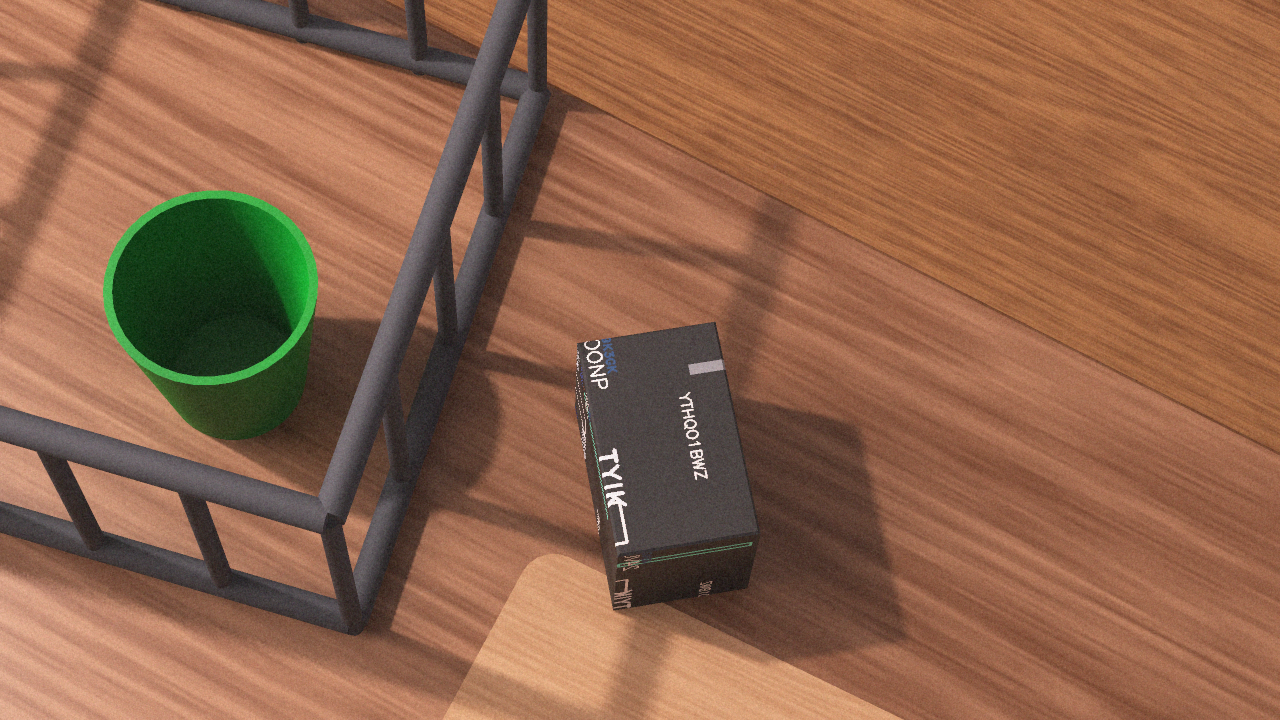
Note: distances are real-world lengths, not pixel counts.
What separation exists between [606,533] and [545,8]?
7.33 inches

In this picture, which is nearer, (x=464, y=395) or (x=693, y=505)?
(x=693, y=505)

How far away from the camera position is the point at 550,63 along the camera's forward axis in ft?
5.879

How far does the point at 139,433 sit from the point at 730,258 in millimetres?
222

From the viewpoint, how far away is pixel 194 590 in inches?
34.69

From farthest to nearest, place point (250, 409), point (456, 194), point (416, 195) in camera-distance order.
1. point (416, 195)
2. point (250, 409)
3. point (456, 194)

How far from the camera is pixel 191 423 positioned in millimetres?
895

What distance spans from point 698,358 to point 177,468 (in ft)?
0.598

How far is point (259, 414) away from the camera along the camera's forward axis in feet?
2.878

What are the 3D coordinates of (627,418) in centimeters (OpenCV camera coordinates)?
(-0.4, 1.9, 84.5)

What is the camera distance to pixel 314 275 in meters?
0.843

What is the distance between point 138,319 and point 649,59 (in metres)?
0.967

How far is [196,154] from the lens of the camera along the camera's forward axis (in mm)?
945

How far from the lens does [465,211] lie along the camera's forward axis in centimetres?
94.0

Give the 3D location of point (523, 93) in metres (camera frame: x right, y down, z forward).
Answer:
(-0.043, -0.099, 0.948)

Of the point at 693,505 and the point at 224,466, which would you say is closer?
the point at 693,505

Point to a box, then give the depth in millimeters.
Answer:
[665,465], 839 millimeters

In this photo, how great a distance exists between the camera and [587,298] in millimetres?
929
